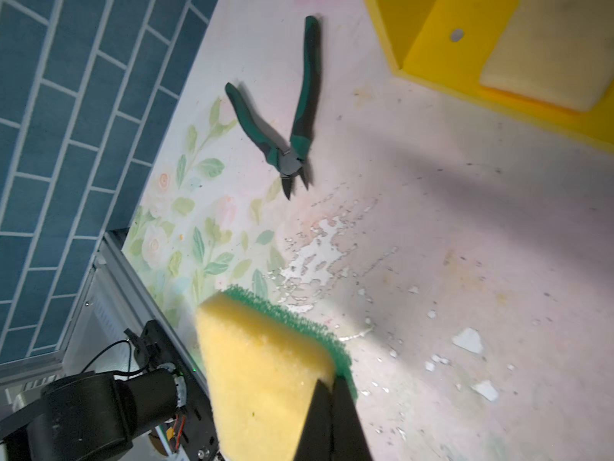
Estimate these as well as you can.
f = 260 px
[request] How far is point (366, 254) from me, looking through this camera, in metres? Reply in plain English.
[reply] That's 0.246m.
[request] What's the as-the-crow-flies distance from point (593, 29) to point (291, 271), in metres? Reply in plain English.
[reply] Somewhere around 0.286m.
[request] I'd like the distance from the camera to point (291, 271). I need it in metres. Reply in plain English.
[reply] About 0.290m from the camera.
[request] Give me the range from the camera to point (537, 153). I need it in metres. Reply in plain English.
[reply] Depth: 0.182m.
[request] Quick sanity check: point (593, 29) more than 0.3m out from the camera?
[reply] Nope.
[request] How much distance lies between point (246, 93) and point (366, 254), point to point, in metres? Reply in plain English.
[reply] About 0.254m.
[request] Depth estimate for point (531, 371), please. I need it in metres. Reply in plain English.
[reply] Close to 0.171m.
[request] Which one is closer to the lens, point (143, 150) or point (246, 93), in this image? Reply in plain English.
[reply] The closer one is point (246, 93).
